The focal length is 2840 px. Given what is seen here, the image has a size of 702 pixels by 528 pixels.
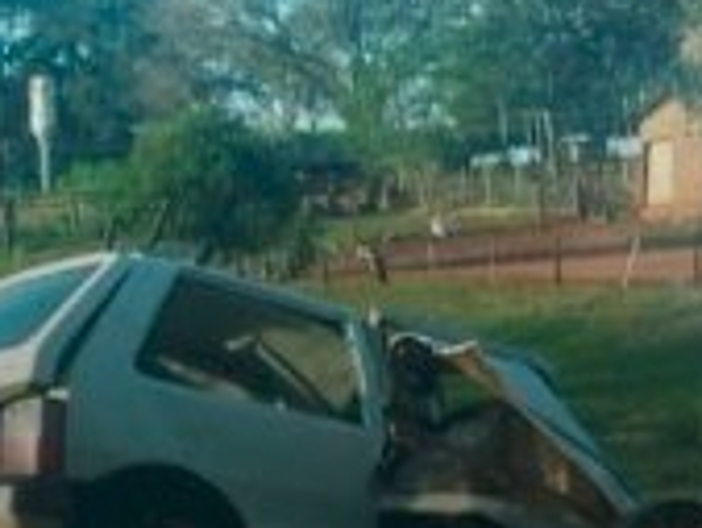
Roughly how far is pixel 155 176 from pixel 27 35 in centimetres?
822

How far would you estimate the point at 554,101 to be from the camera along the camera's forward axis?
109 ft

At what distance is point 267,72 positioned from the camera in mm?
33265

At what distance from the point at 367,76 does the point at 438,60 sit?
3.23 ft

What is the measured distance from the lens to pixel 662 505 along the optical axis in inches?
394

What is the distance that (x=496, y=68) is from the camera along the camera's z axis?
31.9 metres

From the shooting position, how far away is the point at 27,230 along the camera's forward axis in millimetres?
30158

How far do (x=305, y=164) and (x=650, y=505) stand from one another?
1819 cm

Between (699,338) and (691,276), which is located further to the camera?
(691,276)

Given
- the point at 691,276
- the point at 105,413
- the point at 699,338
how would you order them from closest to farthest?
the point at 105,413 → the point at 699,338 → the point at 691,276

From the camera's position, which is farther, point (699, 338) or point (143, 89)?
point (143, 89)

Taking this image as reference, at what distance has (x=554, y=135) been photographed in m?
33.4

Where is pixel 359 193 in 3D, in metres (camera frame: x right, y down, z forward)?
(0.08, -0.75, 30.57)

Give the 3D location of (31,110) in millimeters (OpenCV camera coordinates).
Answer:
(-3576, -1731, 31766)

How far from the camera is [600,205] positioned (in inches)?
1398

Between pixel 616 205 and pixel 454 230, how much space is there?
297 cm

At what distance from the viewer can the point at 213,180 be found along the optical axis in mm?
25402

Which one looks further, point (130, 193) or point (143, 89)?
point (143, 89)

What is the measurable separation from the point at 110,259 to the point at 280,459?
982mm

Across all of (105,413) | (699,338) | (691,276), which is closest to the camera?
(105,413)

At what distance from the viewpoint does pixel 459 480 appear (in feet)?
33.9

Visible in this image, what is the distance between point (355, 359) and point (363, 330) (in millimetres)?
133

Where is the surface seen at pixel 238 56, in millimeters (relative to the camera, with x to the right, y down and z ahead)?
(-1296, -2405, 33006)
